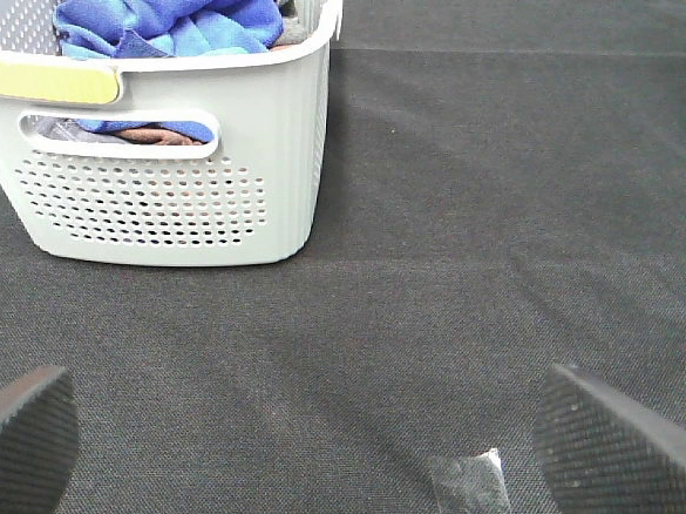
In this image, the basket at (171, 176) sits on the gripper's left.
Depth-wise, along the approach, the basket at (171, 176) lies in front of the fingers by 0.28 m.
